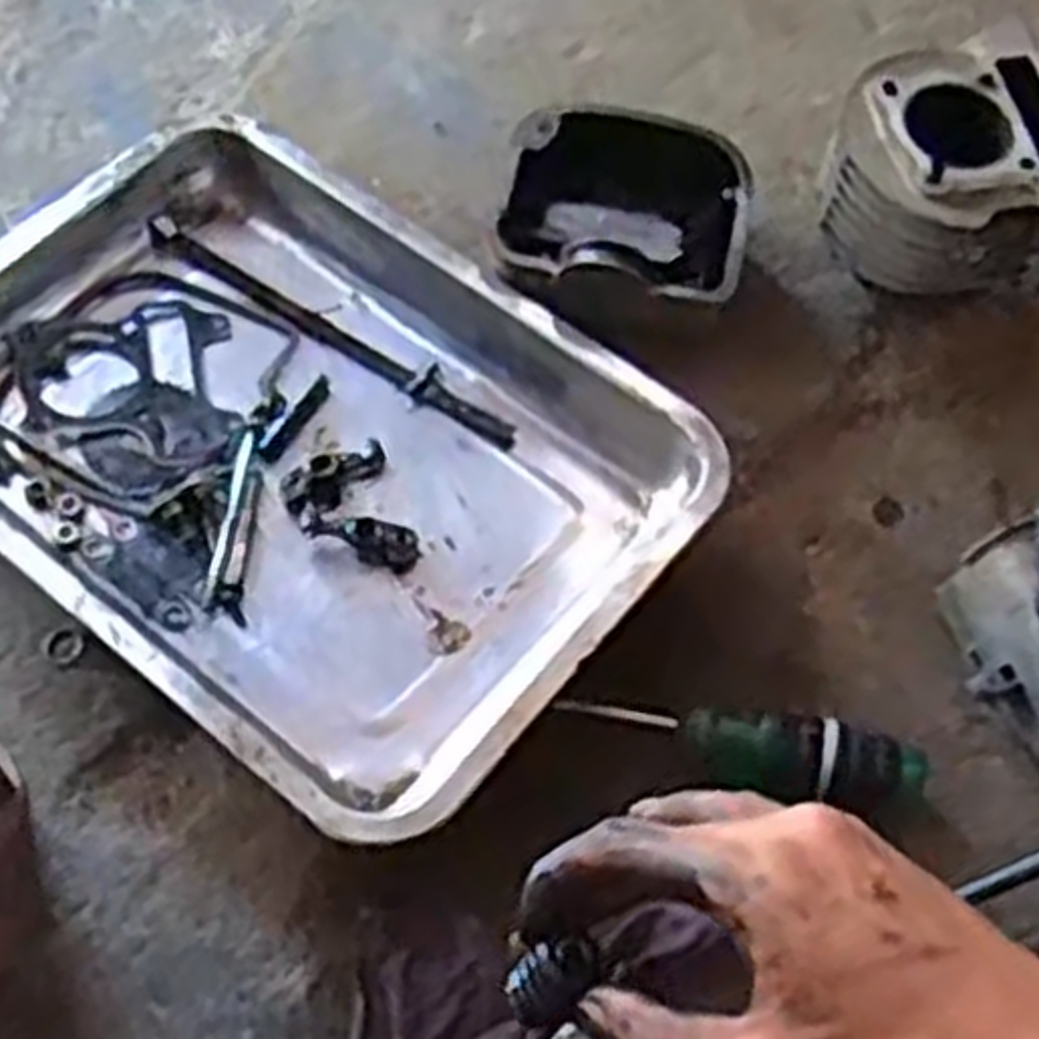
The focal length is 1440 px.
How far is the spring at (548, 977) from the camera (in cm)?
45.2
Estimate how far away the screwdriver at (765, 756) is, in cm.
63.6
